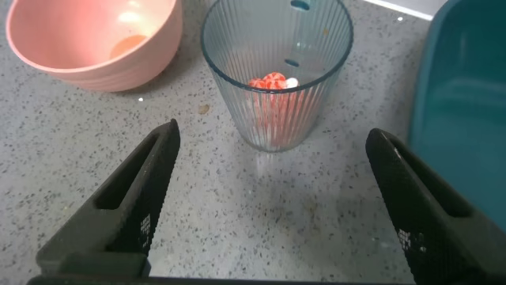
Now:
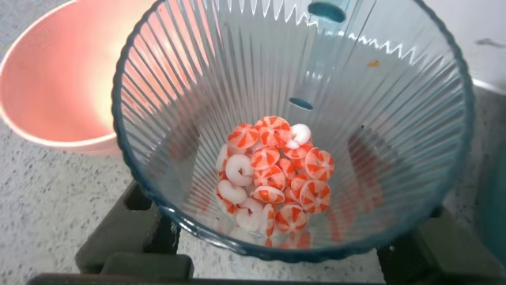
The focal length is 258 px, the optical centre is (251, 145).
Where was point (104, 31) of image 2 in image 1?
out of view
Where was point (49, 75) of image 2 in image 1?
[51, 25]
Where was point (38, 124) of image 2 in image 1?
[46, 64]
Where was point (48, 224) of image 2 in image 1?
[60, 156]
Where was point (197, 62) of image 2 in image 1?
out of view
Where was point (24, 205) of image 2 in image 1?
[38, 143]
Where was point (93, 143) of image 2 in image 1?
[95, 69]
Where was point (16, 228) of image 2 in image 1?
[33, 161]
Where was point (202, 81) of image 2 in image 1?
out of view
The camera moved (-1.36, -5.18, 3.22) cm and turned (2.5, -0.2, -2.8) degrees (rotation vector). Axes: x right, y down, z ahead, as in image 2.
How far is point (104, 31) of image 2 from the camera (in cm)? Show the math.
In image 1: out of view, so can't triangulate
Depth ≈ 22.0 cm
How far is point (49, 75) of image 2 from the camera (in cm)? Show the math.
In image 1: (51, 25)
Lens distortion: small
Corrected for the turn = (51, 25) rotated by (-2.5, 0.2, 2.8) degrees = (62, 29)
Disparity in y = 29 − 75 = -46 px
Pixels from centre = 29 − 145 = -116 px
Depth = (focal length × move down − pixels from centre × move ahead) ÷ disparity = (258 × (-5.18) − (-116) × 3.22) ÷ (-46) = (-1336.44 − (-373.52)) ÷ (-46) = -962.92 ÷ (-46) = 20.9 cm
